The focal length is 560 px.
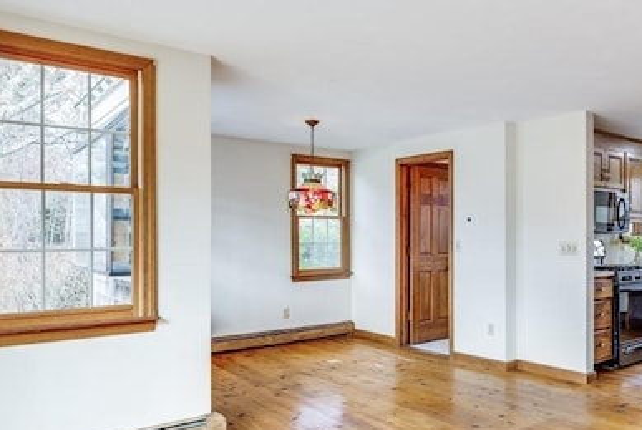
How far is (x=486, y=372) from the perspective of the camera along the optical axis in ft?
16.1

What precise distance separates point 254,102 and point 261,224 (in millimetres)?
2071

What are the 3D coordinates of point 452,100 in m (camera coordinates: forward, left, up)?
(4.32, -1.04, 0.90)

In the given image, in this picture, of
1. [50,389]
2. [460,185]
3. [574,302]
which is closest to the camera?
[50,389]

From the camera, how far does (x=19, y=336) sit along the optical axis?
9.68 ft

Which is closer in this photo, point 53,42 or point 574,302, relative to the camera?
point 53,42

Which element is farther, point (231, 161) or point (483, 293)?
point (231, 161)

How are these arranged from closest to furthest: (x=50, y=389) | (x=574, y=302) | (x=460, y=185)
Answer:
(x=50, y=389)
(x=574, y=302)
(x=460, y=185)

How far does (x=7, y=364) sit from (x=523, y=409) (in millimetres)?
3162

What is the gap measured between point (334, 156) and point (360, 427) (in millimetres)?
3947

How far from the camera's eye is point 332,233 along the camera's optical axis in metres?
6.96

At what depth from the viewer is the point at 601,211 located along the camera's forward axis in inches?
200

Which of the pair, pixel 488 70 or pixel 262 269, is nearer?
pixel 488 70

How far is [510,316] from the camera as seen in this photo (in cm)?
498

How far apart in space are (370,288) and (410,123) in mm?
2267

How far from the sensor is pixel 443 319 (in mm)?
6603

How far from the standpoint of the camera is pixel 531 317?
4.90m

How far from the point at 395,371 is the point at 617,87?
3067mm

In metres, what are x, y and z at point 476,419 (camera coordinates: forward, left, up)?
(3.64, -1.06, -1.39)

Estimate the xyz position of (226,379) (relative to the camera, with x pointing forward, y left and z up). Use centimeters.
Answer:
(495, 80, -143)

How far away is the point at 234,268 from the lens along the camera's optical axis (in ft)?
20.3

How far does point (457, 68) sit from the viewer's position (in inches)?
138

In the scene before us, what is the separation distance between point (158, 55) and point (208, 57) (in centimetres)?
29
